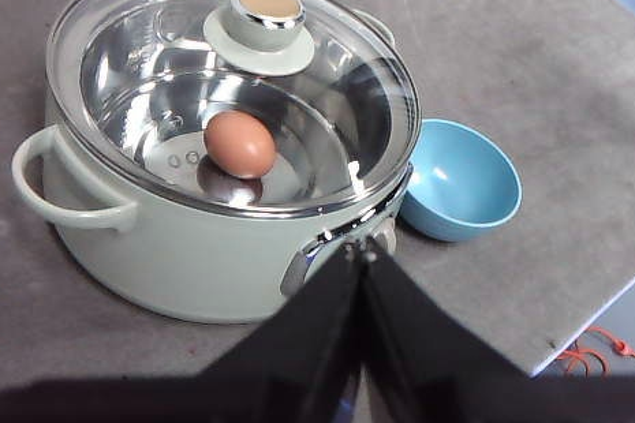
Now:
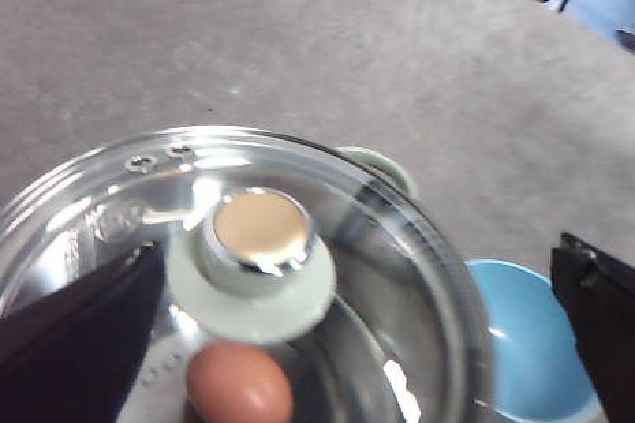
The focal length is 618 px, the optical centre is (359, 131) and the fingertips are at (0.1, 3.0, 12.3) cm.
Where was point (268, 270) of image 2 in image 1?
[267, 24]
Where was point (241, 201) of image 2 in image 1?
out of view
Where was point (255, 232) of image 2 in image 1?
[265, 6]
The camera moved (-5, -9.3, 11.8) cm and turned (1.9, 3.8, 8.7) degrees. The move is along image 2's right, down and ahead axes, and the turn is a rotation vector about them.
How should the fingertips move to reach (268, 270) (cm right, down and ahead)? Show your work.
Match in image 1: (267, 24)
Lens distortion: small
Without the rotation = (267, 24) rotated by (-1.9, -3.8, -8.7) degrees = (212, 62)
Disparity in y = 62 - 270 = -208 px
Pixels from centre = 62 - 131 = -69 px
Depth = (focal length * move down - pixels from centre * move ahead) / disparity = (618 * (-9.3) - (-69) * 11.8) / (-208) = (-5747.4 - (-814.2)) / (-208) = -4933.2 / (-208) = 23.7 cm
Right of the camera = (x - centre x) * depth / focal length = (268 - 359) * 23.7 / 618 = -3.5 cm
Down from the camera = (y - centre y) * depth / focal length = (270 - 131) * 23.7 / 618 = 5.3 cm
Offset = (right, down, depth) - fingertips = (-3.5, 5.3, 23.7) - (0.1, 3.0, 12.3) = (-3.6, 2.3, 11.4) cm
Between the fingers? no
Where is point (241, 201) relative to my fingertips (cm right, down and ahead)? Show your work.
Match in image 1: out of view, so can't triangulate
Depth ~ 26.6 cm
Right of the camera = (x - centre x) * depth / focal length = (241 - 359) * 26.6 / 618 = -5.1 cm
Down from the camera = (y - centre y) * depth / focal length = (201 - 131) * 26.6 / 618 = 3.0 cm
Offset = (right, down, depth) - fingertips = (-5.1, 3.0, 26.6) - (0.1, 3.0, 12.3) = (-5.2, 0.0, 14.3) cm
Between the fingers? no
